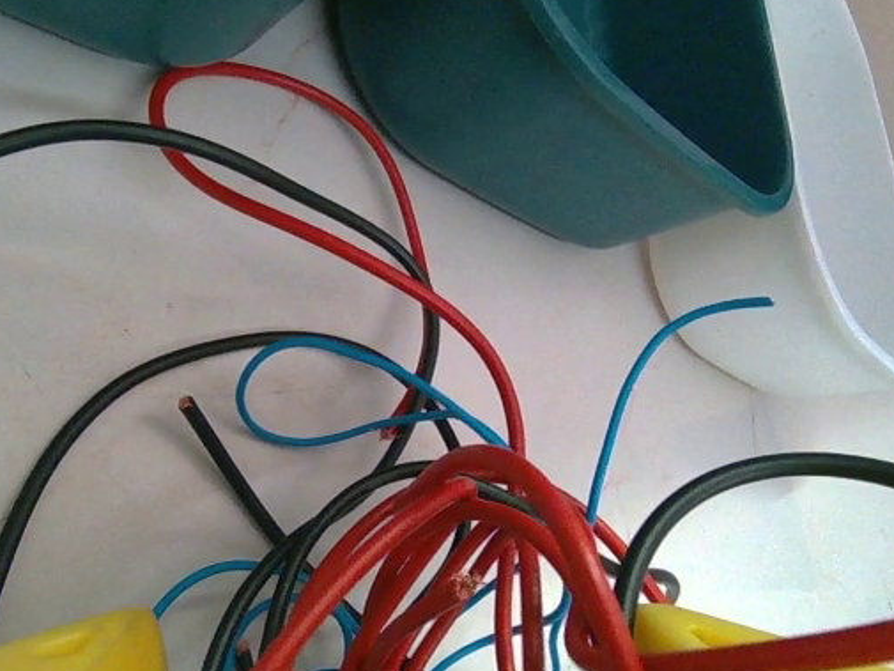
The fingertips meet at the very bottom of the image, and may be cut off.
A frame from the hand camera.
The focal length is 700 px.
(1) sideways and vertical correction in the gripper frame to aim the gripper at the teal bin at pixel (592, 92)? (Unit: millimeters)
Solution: Right: 46 millimeters, up: 63 millimeters
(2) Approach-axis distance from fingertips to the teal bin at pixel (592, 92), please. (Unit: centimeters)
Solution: 9.9 centimeters
